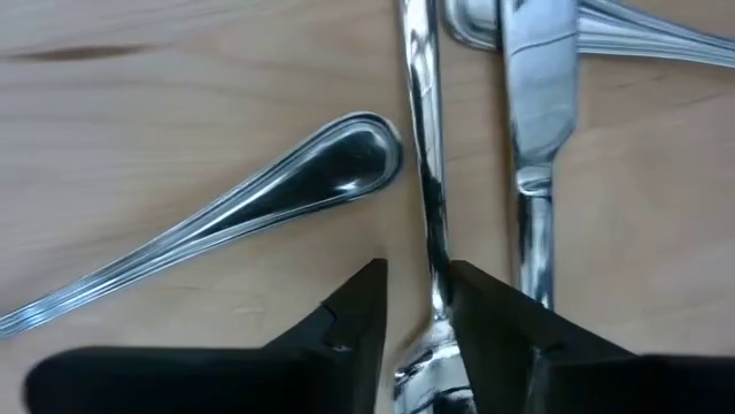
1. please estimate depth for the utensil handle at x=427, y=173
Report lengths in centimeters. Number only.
9.3
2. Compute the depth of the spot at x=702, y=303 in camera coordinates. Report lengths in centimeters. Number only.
11.8
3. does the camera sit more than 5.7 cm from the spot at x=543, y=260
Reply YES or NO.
YES
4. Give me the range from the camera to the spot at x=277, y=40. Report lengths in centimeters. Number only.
8.2
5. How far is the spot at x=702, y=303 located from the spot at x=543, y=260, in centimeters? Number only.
6.2
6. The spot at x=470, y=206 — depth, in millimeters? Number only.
97
